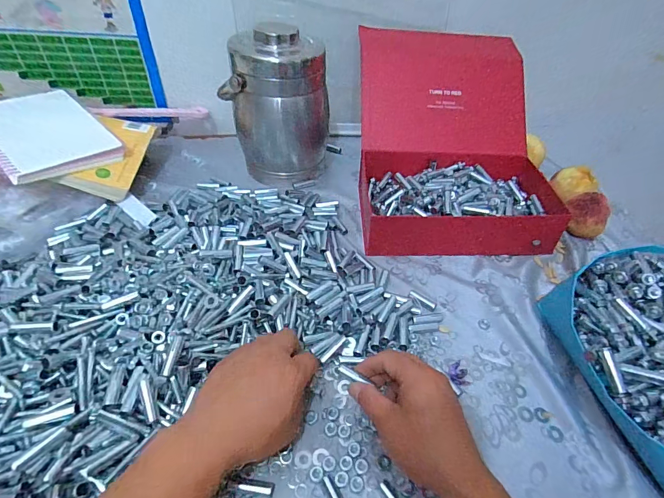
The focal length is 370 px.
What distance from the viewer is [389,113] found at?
63.7 centimetres

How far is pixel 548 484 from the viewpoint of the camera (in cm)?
34.3

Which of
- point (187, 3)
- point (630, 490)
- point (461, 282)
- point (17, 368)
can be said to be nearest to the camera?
point (630, 490)

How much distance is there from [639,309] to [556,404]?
0.138 meters

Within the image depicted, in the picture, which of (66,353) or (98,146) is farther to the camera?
(98,146)

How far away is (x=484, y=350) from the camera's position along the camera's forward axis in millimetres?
444

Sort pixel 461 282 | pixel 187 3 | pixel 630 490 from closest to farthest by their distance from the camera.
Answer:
pixel 630 490
pixel 461 282
pixel 187 3

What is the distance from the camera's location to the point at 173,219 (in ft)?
1.872

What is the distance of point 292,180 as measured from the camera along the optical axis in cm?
68.8

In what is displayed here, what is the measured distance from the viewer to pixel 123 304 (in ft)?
1.453

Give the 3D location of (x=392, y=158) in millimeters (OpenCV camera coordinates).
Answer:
(108, -157, 641)

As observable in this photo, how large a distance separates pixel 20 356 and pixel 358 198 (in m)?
0.483

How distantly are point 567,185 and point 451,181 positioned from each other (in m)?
0.213

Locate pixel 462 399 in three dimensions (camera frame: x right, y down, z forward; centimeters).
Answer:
(14.5, 16.5, 39.9)

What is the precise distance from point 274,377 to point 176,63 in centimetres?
65.7

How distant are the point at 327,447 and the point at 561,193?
560 millimetres

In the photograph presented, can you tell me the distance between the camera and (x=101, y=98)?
75.5 cm

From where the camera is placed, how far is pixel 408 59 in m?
0.655

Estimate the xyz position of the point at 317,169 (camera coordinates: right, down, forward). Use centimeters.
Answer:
(-2.4, -15.1, 71.2)

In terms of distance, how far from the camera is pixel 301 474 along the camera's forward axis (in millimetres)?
351

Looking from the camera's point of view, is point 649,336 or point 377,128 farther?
point 377,128

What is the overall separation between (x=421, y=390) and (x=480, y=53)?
0.634 meters

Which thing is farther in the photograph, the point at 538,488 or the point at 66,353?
the point at 66,353
